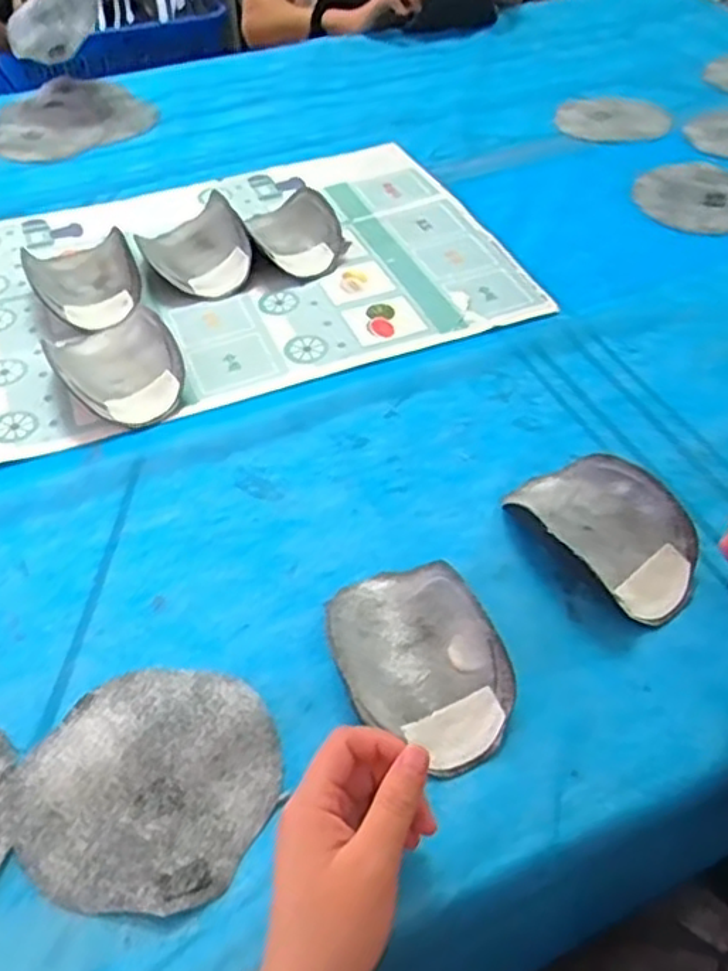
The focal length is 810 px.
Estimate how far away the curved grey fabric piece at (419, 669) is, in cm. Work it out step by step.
Edges: (384, 573), (468, 769)
Actual size ~ 13.2 cm
Size in pixels = sqrt((468 - 384)**2 + (769 - 573)**2) = 213 px
Distance from the camera = focal length * actual size / size in pixels = 810 * 13.2 / 213 = 50.2 cm
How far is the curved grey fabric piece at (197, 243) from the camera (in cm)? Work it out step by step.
Edges: (152, 268), (240, 217)
Actual size ~ 10.3 cm
Size in pixels = sqrt((240 - 152)**2 + (268 - 217)**2) = 102 px
Distance from the camera = focal length * actual size / size in pixels = 810 * 10.3 / 102 = 81.8 cm
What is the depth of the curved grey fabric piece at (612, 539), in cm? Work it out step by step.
Edges: (532, 478), (679, 611)
Actual size ~ 14.0 cm
Size in pixels = sqrt((679 - 532)**2 + (611 - 478)**2) = 198 px
Distance from the camera = focal length * actual size / size in pixels = 810 * 14.0 / 198 = 57.3 cm
